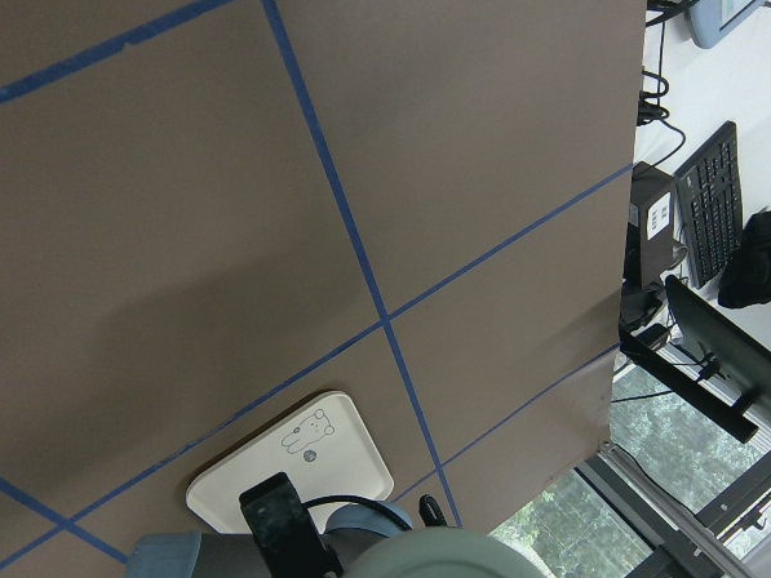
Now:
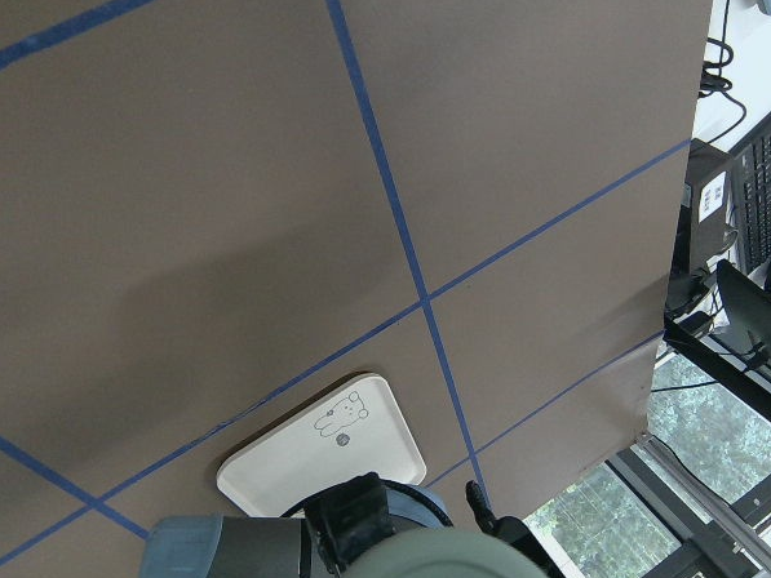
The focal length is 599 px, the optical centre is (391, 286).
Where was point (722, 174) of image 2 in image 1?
[667, 195]
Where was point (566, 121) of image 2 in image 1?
[512, 151]
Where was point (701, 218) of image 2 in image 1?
[650, 236]
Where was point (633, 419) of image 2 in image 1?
[596, 429]
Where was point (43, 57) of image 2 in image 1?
[14, 106]
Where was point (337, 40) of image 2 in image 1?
[291, 84]
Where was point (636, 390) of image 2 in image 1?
[596, 401]
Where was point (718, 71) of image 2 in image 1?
[657, 101]
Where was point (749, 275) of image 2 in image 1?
[701, 288]
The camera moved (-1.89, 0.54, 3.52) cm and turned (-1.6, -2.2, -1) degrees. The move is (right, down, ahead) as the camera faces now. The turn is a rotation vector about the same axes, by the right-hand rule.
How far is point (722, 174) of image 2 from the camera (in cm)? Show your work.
Match in image 1: (667, 195)
Lens distortion: small
With the camera's turn undone = (667, 195) rotated by (1.6, 2.2, 1) degrees = (698, 181)
Shift in x = 698 - 722 = -24 px
Pixels from centre = 698 - 391 = 307 px
Depth = (focal length · move right - pixels from centre · move ahead) / shift = (599 · (-1.89) - 307 · 3.52) / (-24) = (-1132.11 - 1080.64) / (-24) = -2212.75 / (-24) = 92.2 cm
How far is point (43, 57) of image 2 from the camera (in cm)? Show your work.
Match in image 1: (14, 106)
Lens distortion: small
With the camera's turn undone = (14, 106) rotated by (1.6, 2.2, 1) degrees = (45, 86)
Shift in y = 86 - 57 = 29 px
Pixels from centre = 86 - 286 = -200 px
Depth = (focal length · move down - pixels from centre · move ahead) / shift = (599 · 0.54 - (-200) · 3.52) / 29 = (323.46 - (-704)) / 29 = 1027.46 / 29 = 35.4 cm
